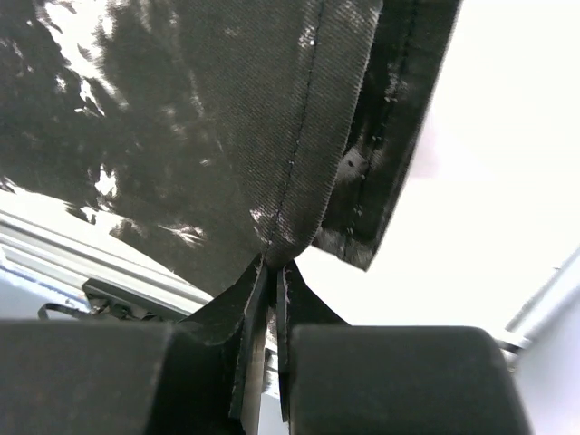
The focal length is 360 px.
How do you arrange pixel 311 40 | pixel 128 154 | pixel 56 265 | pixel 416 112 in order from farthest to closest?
pixel 56 265
pixel 128 154
pixel 416 112
pixel 311 40

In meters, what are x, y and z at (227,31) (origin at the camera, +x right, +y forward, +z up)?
(-0.022, 0.126, 0.069)

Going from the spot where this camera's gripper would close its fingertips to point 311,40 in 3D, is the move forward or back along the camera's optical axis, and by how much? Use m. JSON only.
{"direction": "back", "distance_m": 0.041}

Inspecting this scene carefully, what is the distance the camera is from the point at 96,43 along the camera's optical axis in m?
0.16

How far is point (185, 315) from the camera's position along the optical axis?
1.073ft

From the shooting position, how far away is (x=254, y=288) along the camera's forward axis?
0.340ft

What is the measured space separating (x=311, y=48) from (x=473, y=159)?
87 millimetres

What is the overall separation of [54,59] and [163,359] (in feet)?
0.68

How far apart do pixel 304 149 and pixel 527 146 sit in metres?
0.09

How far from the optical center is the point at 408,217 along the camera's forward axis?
0.18 meters

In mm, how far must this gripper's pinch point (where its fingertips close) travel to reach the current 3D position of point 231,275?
45

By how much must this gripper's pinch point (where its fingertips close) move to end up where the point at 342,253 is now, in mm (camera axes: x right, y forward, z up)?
(32, 25, 2)

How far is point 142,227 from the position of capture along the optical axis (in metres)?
0.21

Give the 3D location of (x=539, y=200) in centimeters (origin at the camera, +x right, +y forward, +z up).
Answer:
(10.8, 15.2, 1.0)

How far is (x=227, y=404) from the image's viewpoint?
0.06m

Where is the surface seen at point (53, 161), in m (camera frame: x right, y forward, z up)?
(-0.151, 0.223, 0.039)

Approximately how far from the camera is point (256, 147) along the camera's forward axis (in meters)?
0.14

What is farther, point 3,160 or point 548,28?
point 3,160

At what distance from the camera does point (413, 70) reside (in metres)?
0.12

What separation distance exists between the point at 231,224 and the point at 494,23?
0.13 metres

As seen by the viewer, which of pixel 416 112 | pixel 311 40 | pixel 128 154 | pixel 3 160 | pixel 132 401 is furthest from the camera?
pixel 3 160

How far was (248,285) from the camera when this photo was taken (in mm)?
106

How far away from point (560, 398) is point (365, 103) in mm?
214

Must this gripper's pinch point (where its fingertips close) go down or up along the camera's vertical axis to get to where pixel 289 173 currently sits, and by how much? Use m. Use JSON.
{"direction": "up", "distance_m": 0.034}

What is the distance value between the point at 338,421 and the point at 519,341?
0.758 ft

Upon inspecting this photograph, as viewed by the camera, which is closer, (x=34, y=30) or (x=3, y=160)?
(x=34, y=30)

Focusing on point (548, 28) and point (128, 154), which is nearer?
point (548, 28)
